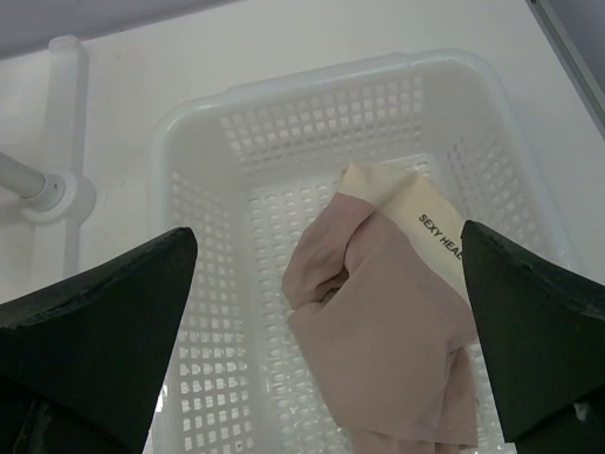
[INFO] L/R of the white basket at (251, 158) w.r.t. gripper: Left.
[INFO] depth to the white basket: 391 mm.
